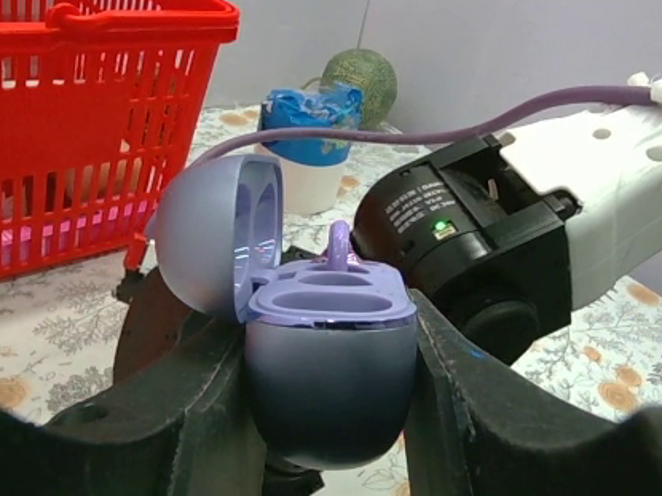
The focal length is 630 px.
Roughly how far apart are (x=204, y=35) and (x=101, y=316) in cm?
24.8

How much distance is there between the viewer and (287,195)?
719mm

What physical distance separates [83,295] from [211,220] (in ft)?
1.643

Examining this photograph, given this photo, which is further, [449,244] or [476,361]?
[449,244]

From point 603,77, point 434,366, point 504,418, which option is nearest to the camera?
point 504,418

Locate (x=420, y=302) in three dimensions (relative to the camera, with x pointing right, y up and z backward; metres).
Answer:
(0.019, -0.011, -0.131)

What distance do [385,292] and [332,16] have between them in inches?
38.59

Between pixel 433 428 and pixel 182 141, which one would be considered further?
pixel 182 141

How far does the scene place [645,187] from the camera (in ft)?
0.730

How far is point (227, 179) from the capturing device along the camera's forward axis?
0.092m

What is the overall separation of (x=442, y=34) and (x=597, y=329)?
0.512 metres

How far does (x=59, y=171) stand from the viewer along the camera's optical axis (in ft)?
1.620

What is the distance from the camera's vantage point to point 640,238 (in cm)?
23.8

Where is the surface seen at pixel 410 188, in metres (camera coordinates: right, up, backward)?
(0.031, 0.023, -0.244)

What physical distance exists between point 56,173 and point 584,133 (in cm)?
40.5

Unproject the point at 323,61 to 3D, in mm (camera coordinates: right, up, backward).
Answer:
(-13, 316, -1050)

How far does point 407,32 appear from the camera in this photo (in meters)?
0.999

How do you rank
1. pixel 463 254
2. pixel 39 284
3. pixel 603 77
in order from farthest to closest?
pixel 603 77
pixel 39 284
pixel 463 254

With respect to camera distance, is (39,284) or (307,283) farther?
(39,284)

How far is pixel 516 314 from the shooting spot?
211mm

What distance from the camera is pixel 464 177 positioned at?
9.62 inches

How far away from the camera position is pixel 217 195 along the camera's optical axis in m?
0.090

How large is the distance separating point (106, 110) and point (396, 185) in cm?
31.9
